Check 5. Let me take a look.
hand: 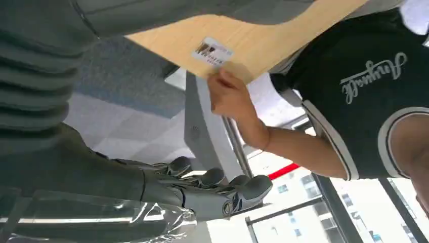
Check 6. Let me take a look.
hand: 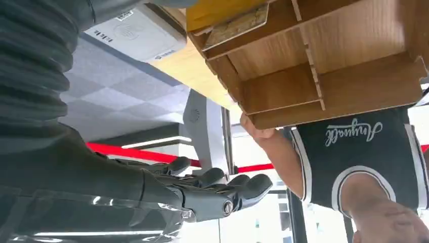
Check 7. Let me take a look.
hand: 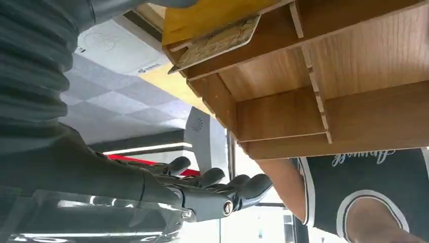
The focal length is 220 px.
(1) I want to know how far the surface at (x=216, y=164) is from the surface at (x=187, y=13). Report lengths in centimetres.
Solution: about 136.5 centimetres
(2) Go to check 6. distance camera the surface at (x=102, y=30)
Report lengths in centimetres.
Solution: about 25.7 centimetres
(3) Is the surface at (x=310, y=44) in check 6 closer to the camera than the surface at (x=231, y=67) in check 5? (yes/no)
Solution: yes
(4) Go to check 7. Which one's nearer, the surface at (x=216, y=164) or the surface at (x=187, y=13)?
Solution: the surface at (x=187, y=13)
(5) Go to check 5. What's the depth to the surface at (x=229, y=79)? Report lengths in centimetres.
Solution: about 48.9 centimetres
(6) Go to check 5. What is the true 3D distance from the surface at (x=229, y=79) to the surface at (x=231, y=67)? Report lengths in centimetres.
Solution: about 2.7 centimetres
